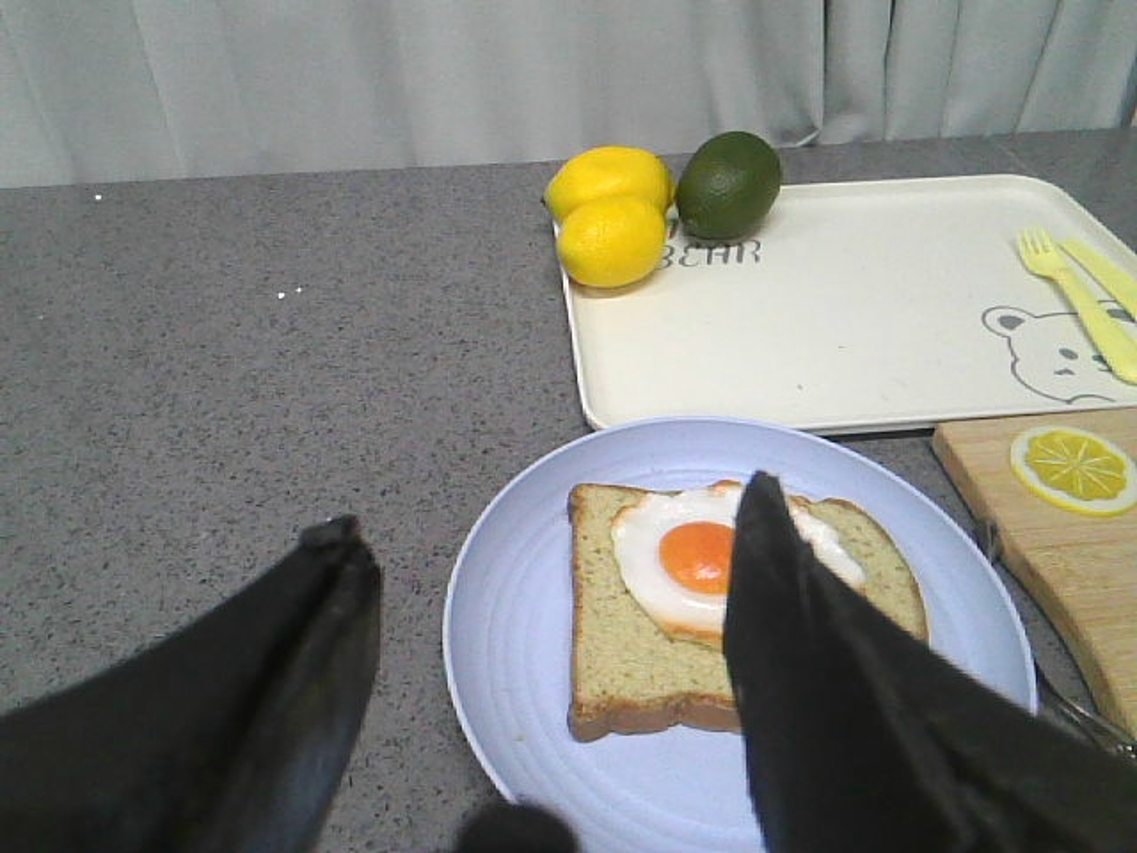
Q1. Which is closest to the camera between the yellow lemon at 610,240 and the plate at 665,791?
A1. the plate

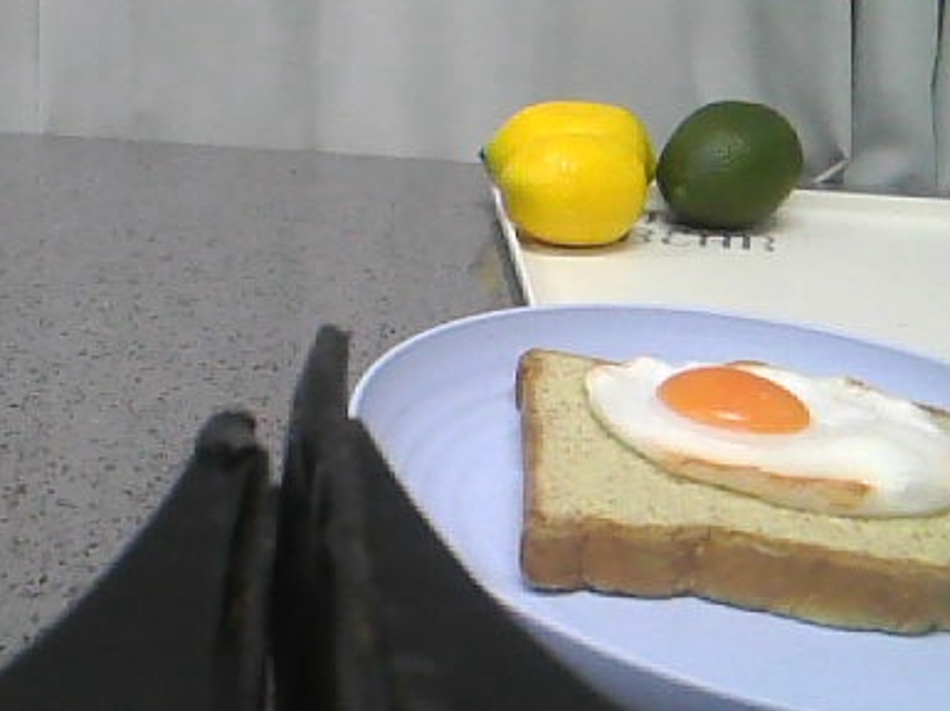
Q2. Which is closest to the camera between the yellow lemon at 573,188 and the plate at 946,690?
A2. the plate

